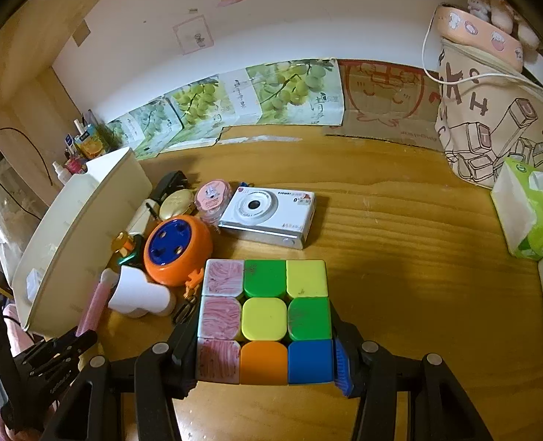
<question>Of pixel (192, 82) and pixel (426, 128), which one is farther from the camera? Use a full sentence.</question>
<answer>Checking pixel (426, 128) against pixel (192, 82), the farther from the camera turns out to be pixel (192, 82).</answer>
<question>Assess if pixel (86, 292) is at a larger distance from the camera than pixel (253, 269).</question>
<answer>Yes</answer>
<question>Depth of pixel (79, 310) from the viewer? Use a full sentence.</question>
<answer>Relative to the camera, pixel (79, 310) sits at a depth of 21.1 cm.</answer>
